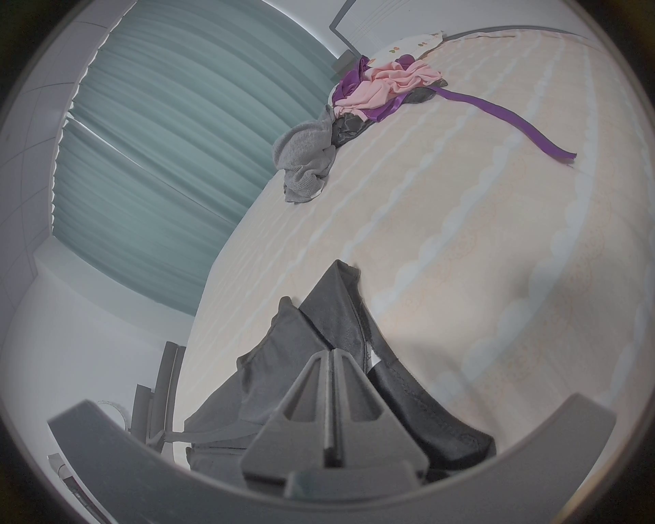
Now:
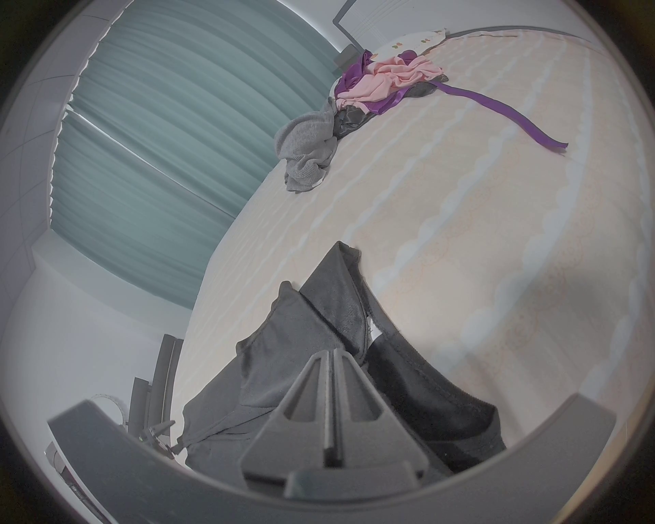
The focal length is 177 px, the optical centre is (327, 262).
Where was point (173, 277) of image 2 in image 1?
[175, 285]
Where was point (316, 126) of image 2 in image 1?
[314, 135]
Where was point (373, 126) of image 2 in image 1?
[371, 134]
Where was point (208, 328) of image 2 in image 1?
[209, 339]
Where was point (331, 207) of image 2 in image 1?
[330, 221]
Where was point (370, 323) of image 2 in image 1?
[369, 349]
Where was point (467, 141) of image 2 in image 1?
[470, 151]
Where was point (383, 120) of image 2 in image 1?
[381, 128]
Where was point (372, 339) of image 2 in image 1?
[370, 365]
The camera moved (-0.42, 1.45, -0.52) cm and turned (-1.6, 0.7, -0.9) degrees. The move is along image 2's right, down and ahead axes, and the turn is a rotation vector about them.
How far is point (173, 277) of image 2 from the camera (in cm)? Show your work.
In image 1: (175, 285)
Lens distortion: too large to triangulate
Estimated depth ≈ 180.8 cm
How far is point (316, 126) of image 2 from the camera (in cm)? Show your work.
In image 1: (314, 135)
Lens distortion: too large to triangulate
Estimated depth ≈ 34.6 cm
